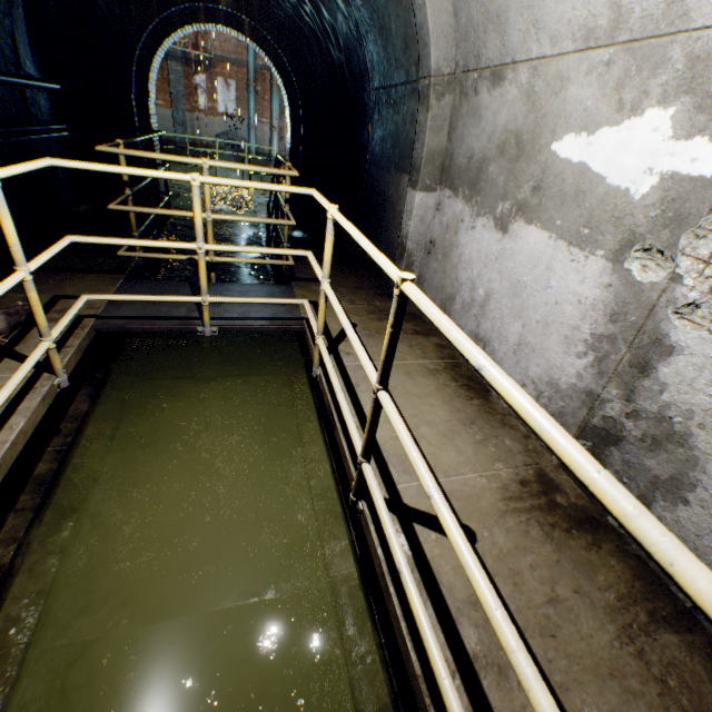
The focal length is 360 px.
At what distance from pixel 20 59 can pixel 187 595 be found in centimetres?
625

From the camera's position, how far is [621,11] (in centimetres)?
176

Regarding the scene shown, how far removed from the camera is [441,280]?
3.71 m

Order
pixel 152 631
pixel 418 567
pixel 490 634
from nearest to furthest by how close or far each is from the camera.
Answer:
pixel 490 634 → pixel 418 567 → pixel 152 631

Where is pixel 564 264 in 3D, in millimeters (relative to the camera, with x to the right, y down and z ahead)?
(1331, -586, 2271)

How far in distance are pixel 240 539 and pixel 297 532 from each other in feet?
1.38

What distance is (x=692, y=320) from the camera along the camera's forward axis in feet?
5.36

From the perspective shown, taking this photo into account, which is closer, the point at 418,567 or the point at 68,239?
the point at 418,567

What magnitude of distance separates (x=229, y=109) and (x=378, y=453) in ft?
80.4

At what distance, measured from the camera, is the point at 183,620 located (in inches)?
86.0

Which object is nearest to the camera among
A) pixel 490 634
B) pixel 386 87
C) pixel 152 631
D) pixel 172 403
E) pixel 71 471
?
pixel 490 634

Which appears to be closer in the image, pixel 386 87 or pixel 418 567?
pixel 418 567

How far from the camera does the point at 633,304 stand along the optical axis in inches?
73.9

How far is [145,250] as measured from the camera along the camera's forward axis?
4.72 metres

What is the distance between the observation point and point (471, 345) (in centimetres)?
94

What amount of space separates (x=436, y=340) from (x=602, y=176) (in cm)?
195

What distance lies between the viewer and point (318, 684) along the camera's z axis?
79.6 inches

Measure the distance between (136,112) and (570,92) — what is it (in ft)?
31.3

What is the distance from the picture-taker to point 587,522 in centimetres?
203

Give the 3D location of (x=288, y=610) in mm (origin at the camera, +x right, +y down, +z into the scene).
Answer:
(-436, 1648, 2309)

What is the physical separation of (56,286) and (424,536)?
4.00m

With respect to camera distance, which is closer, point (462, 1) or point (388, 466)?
point (388, 466)

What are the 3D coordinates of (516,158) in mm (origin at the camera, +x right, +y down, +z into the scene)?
(1175, -1443, 2602)
